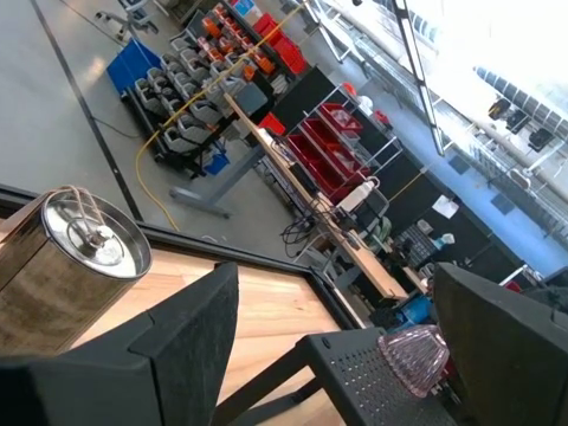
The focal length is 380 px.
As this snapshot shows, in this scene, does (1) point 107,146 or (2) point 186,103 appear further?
(2) point 186,103

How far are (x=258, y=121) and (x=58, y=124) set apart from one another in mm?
1503

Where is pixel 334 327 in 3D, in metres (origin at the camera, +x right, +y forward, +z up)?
(0.104, 0.781, -0.235)

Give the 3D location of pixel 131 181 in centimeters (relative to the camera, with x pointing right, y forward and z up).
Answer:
(-115.3, 297.7, 23.7)

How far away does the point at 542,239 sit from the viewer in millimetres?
4320

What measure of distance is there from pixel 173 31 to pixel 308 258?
3.56 metres

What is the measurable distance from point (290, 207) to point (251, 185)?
29.07 inches

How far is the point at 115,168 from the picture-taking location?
2.90 m

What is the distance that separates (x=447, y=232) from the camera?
15.096 ft

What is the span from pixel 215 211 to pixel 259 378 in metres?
3.59

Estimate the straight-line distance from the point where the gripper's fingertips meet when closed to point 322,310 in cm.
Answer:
71.7

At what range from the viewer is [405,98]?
16.277 feet

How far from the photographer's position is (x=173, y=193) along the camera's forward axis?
3403mm

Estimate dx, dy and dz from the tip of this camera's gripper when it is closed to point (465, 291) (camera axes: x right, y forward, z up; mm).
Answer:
(26, -23, 2)

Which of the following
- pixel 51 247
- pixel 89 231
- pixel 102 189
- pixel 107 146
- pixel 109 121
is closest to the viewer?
pixel 51 247

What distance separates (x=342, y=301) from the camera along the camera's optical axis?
92.8cm

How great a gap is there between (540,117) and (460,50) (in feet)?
3.77

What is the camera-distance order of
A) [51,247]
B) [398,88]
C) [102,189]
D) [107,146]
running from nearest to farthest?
[51,247] < [102,189] < [107,146] < [398,88]

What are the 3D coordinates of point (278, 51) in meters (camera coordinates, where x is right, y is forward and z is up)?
(-0.042, 3.250, 1.363)

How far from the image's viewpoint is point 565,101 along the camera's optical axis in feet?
11.97

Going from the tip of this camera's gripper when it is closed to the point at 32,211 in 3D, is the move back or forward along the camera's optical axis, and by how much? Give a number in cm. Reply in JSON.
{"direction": "forward", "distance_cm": 13.6}

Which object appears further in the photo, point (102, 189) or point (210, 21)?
point (210, 21)

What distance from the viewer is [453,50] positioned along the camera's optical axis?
430.2 cm

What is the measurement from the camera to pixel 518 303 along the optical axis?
0.245ft

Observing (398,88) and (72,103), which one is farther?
(398,88)

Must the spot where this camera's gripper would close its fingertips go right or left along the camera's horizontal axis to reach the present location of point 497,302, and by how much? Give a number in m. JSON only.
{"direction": "right", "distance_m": 0.028}

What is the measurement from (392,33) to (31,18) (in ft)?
12.92
